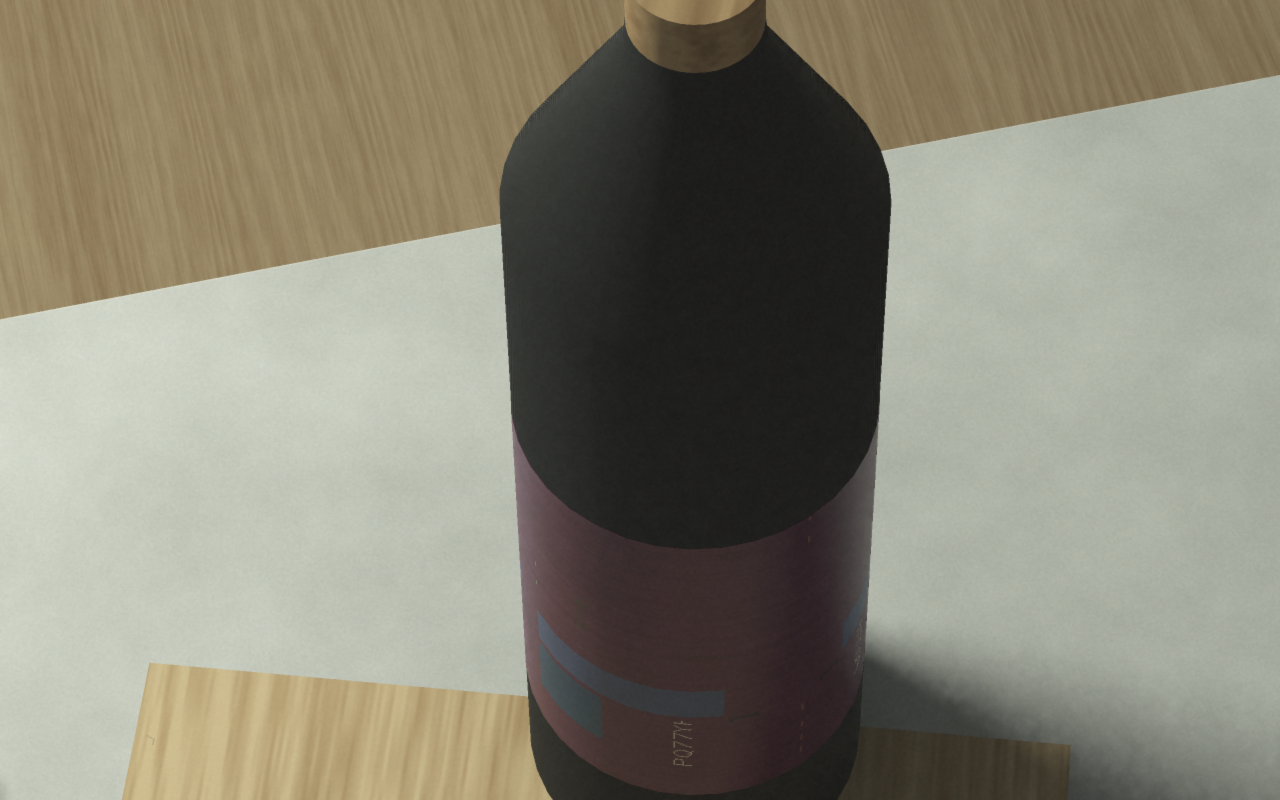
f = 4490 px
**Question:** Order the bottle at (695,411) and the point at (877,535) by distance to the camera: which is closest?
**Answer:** the bottle at (695,411)

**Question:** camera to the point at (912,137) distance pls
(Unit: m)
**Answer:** 2.29 metres

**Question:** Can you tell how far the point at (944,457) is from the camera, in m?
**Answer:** 1.25 metres

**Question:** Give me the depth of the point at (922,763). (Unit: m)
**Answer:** 1.19 metres

